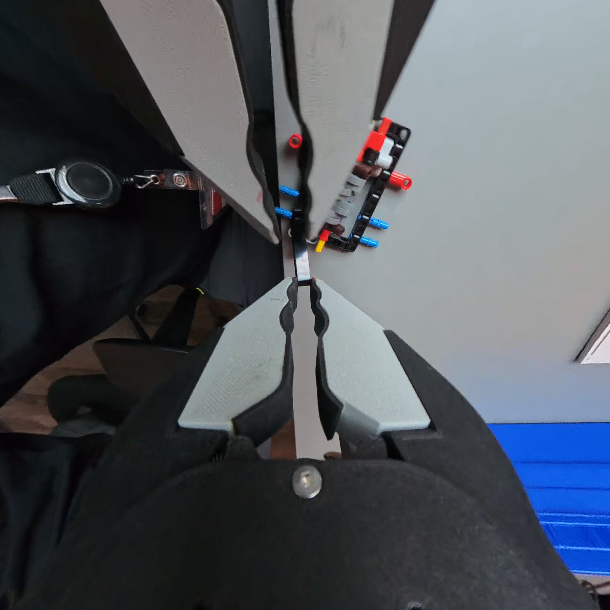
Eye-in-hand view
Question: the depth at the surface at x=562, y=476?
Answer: 27.5 centimeters

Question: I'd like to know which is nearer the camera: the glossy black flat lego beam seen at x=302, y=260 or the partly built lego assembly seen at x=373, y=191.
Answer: the glossy black flat lego beam

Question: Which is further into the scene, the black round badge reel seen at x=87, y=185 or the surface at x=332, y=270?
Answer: the surface at x=332, y=270

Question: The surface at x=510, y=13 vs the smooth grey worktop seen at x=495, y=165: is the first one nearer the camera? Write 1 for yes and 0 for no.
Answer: 1

